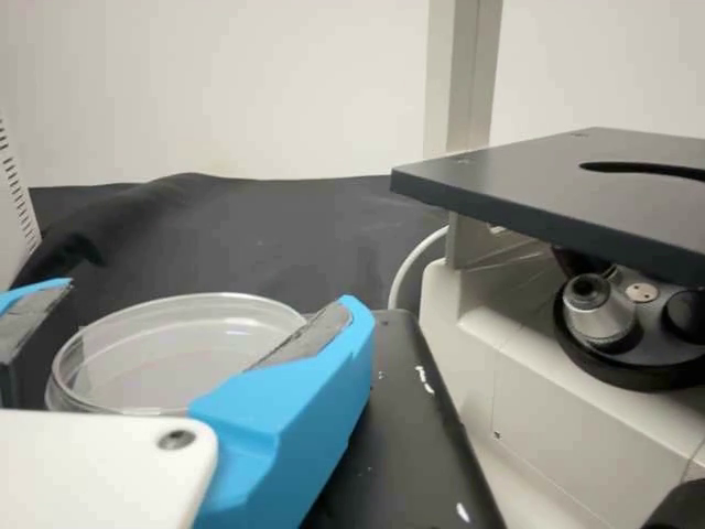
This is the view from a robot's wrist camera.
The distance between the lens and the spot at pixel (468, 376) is 0.268 m.
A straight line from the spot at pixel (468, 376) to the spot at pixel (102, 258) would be 0.502 m long.
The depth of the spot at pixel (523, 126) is 0.922 m.
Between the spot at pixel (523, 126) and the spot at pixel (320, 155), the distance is 0.406 m.
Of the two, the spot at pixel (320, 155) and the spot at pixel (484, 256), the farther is the spot at pixel (320, 155).
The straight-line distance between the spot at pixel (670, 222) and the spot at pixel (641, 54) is 0.812 m.
